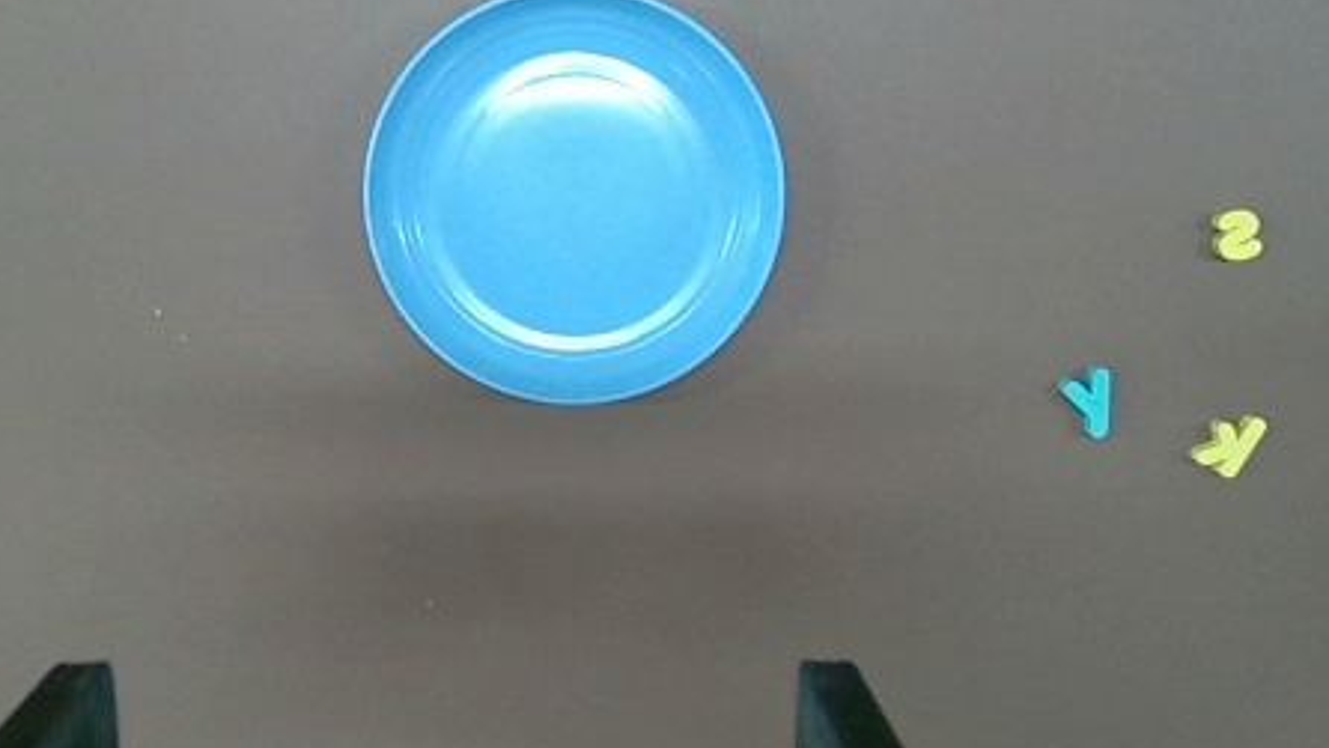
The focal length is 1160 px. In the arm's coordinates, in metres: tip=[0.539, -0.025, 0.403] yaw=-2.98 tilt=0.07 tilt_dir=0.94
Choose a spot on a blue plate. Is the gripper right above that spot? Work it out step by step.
Blue plate: at (573, 162)
Spot straight below the gripper: (554, 265)
Offset right in the image ≈ 0.010 m
Offset up in the image ≈ 0.050 m
Image right, in the arm's axes = (cos(yaw), sin(yaw)) = (cos(-2.98), sin(-2.98)) = (-0.987, -0.161)
Image up, in the arm's axes = (-sin(yaw), cos(yaw)) = (0.161, -0.987)
Move = offset right * image right + offset up * image up = 0.010 * (-0.987, -0.161) + 0.050 * (0.161, -0.987) = (-0.002, -0.051) m
New position = tip + move = (0.539, -0.025) + (-0.002, -0.051) = (0.537, -0.076) m
Distance to move = sqrt((-0.002)^2 + (-0.051)^2) = 0.051 m
Lined up (within 0.02 m)? 0.051 >= 0.02, so no
